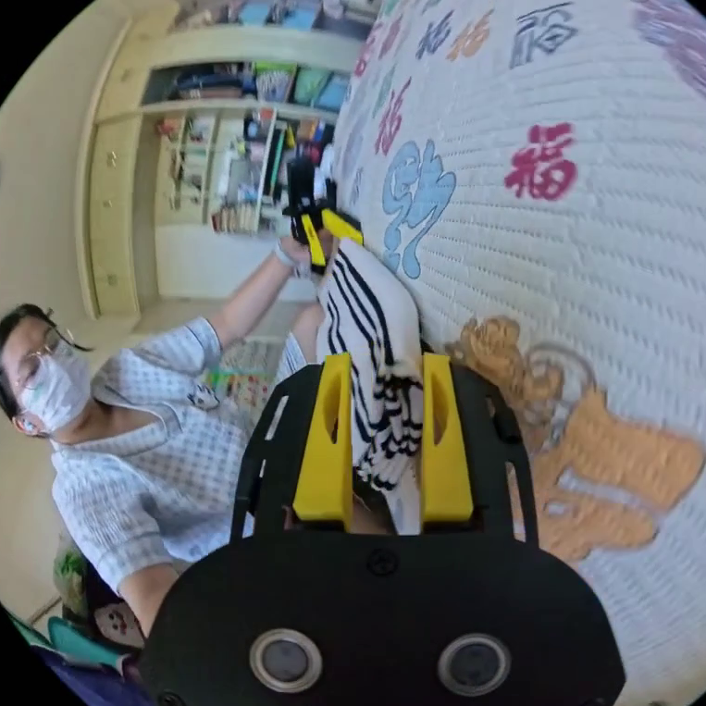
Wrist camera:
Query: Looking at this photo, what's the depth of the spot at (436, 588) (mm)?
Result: 36 millimeters
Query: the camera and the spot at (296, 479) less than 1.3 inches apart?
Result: No
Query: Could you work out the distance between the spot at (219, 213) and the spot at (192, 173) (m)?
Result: 0.666 meters
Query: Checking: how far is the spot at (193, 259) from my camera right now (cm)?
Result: 272.3 centimeters
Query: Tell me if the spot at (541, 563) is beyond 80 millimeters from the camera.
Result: No
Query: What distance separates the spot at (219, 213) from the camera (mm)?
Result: 2289 millimeters
